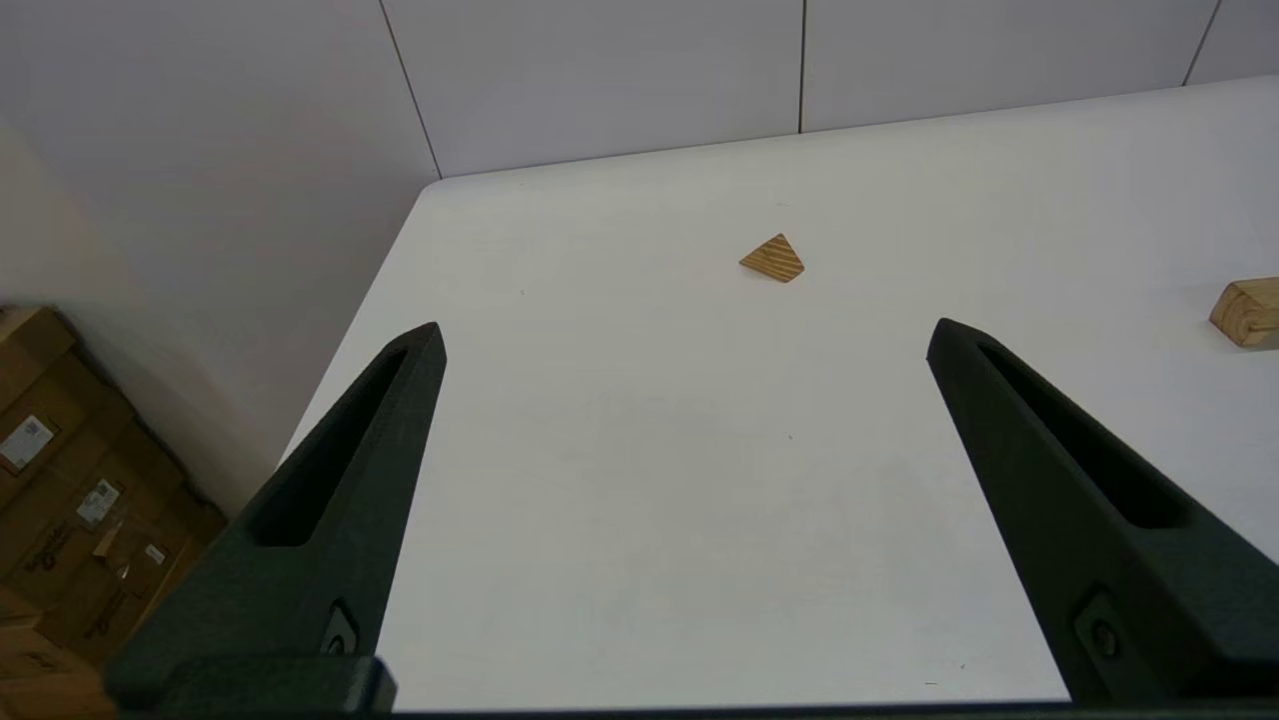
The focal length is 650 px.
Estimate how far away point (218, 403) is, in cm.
102.9
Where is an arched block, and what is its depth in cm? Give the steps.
Position in the image: (1248, 312)
Edge pixels: (1244, 280), (1244, 347)
Span in pixels = 347 − 280 = 67 px
Actual span ≈ 4.0 cm
Distance from the camera = focal length × actual span ÷ span in pixels = 650 × 4.0 ÷ 67 = 38.8 cm
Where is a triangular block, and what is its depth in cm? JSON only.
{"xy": [773, 258], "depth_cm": 51.6}
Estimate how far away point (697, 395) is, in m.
0.411
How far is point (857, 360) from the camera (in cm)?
41.9
